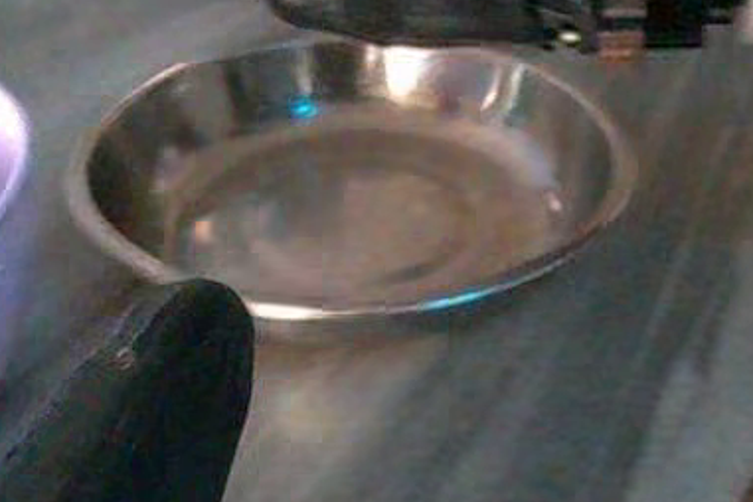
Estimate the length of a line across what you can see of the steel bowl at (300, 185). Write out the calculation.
Real size ≈ 15.2 cm
Edges: (74, 212), (626, 147)
Apparent size = √((626 − 74)² + (212 − 147)²) = 556 px
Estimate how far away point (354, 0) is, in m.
0.182
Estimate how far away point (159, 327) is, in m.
0.082
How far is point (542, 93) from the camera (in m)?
0.264
